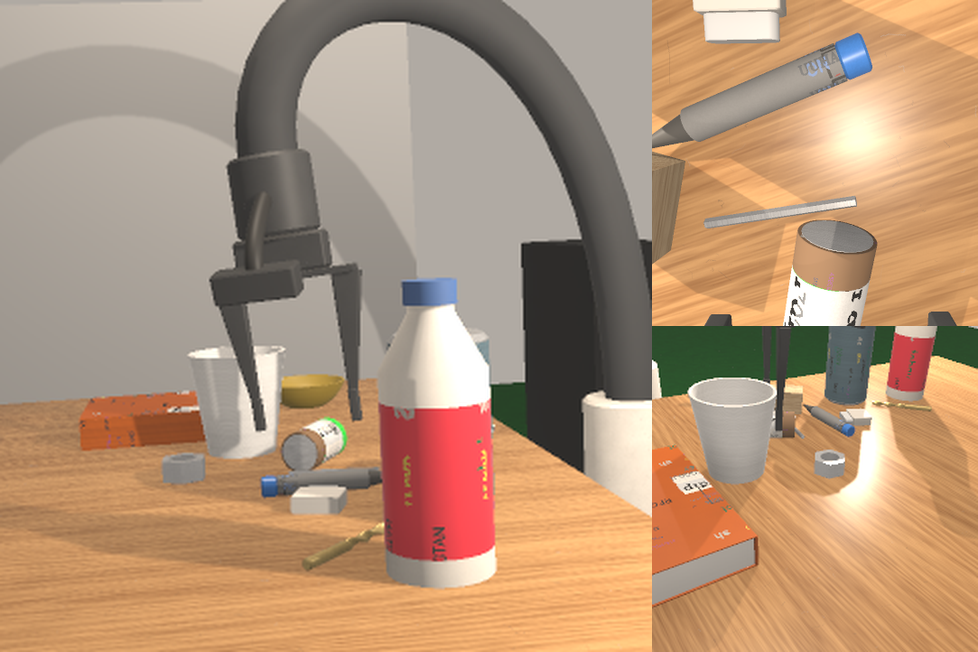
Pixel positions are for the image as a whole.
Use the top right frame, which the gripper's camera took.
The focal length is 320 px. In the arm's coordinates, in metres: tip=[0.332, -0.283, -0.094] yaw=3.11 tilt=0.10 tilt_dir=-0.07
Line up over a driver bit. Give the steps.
Driver bit: pixel (781, 212)
Going straight down, the gripper lands at: (830, 320)
Error right in the picture ≈ -0.025 m
Error up in the picture ≈ 0.032 m
Picture right, in the arm's axes = (cos(yaw), sin(yaw)) = (cos(3.11), sin(3.11)) = (-1.000, 0.032)
Picture up, in the arm's axes = (-sin(yaw), cos(yaw)) = (-0.032, -1.000)
Move = error right × picture right + error up × picture up = -0.025 × (-1.000, 0.032) + 0.032 × (-0.032, -1.000) = (0.024, -0.033) m
New position = tip + move = (0.332, -0.283) + (0.024, -0.033) = (0.356, -0.316) m
Length of the move = √(0.024² + (-0.033)²) = 0.041 m
Lined up to begin with (within 0.02 m)? 0.041 ≥ 0.02, so no
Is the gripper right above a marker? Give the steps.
Marker: pixel (766, 93)
Going straight down, the gripper lands at: (830, 320)
Error right in the picture ≈ -0.027 m
Error up in the picture ≈ 0.084 m
Picture right, in the arm's axes = (cos(yaw), sin(yaw)) = (cos(3.11), sin(3.11)) = (-1.000, 0.032)
Picture up, in the arm's axes = (-sin(yaw), cos(yaw)) = (-0.032, -1.000)
Move = error right × picture right + error up × picture up = -0.027 × (-1.000, 0.032) + 0.084 × (-0.032, -1.000) = (0.024, -0.085) m
New position = tip + move = (0.332, -0.283) + (0.024, -0.085) = (0.356, -0.368) m
Length of the move = √(0.024² + (-0.085)²) = 0.088 m
Lined up (within 0.02 m)? 0.088 ≥ 0.02, so no
